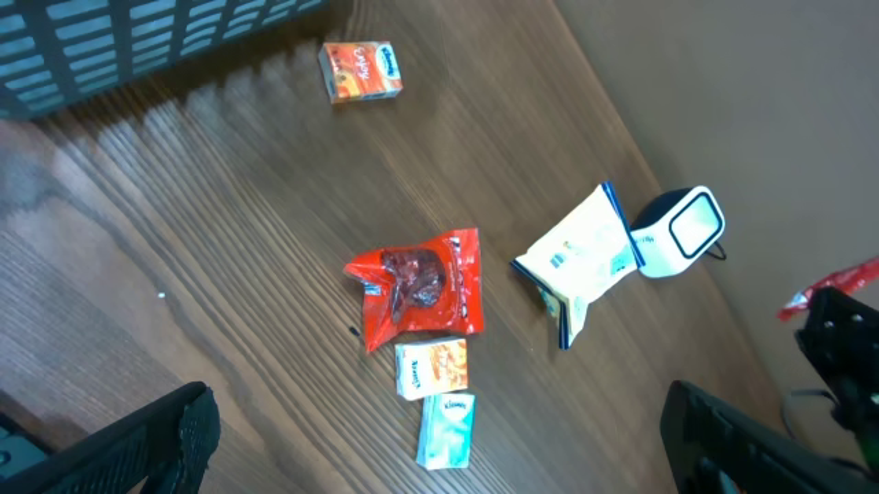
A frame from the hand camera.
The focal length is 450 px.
In the image, the sideways direction away from the red snack bag at <422, 279> for the gripper is right.
camera-frame move from the red snack bag at <422, 279> to the small orange box at <359, 63>: 6.2 cm left, 21.1 cm up and 1.0 cm forward
